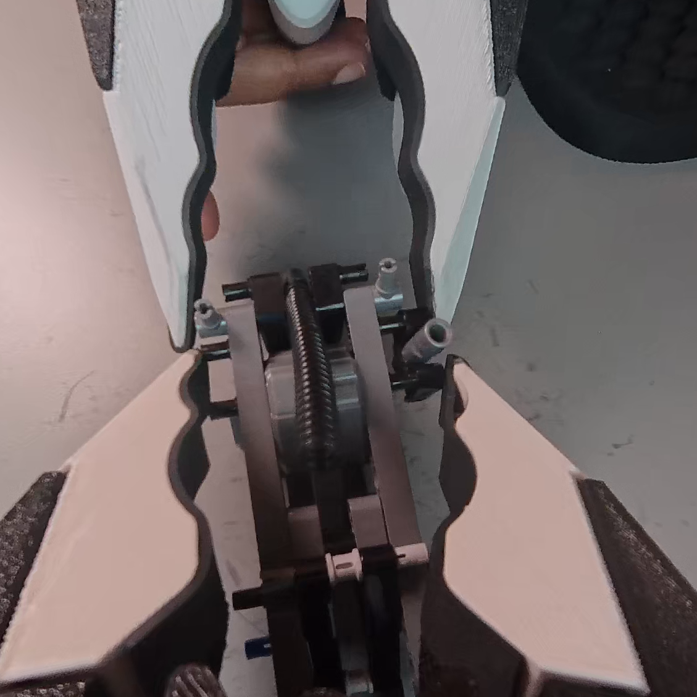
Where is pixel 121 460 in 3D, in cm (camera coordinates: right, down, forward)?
(-4.3, 2.2, 9.0)

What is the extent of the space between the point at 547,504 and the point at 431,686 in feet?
0.13

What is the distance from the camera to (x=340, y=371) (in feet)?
0.41

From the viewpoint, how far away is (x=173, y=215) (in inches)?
5.11

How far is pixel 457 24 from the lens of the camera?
130 millimetres

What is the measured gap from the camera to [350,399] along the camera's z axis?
125 mm

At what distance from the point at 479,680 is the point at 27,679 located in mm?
58

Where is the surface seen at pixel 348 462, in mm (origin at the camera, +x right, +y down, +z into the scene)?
(0, 32, 130)

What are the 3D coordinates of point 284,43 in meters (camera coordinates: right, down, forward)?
(-0.023, -0.102, 0.186)

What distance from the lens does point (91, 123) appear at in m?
0.22

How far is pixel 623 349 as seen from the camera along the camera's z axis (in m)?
0.20

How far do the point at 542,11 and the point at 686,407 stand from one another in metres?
0.18

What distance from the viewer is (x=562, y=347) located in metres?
0.20

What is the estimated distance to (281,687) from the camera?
106 mm

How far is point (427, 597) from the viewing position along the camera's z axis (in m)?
0.07
